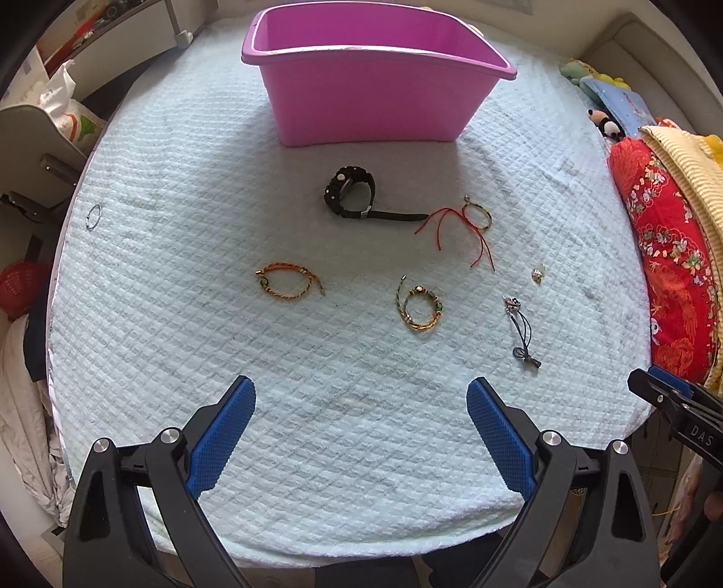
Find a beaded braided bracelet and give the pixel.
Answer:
(420, 307)

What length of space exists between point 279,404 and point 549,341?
381 mm

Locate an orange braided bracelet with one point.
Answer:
(288, 283)

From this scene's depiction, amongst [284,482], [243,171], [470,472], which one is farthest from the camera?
[243,171]

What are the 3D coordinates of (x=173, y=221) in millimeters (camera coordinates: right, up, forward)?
(-277, 119, 327)

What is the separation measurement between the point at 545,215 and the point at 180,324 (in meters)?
0.592

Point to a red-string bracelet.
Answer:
(474, 217)

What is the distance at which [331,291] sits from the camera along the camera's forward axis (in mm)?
329

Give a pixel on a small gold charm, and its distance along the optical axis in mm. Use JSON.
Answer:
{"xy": [537, 274], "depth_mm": 360}

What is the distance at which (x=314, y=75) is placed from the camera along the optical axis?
0.238 m

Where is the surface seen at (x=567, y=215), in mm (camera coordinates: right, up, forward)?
(396, 166, 405)

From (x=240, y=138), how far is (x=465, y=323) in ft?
1.480

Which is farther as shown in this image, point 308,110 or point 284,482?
point 308,110

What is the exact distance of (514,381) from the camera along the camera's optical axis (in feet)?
1.061

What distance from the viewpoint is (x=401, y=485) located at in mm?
283

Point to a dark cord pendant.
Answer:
(519, 325)

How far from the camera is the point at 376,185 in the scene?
0.370 metres

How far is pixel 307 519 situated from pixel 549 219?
58.8cm

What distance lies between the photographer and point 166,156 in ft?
1.148

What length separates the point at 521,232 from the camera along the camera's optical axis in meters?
0.379

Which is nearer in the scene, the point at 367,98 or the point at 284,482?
the point at 284,482

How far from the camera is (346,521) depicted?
263 mm

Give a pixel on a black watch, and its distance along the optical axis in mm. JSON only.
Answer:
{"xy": [350, 191], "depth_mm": 364}
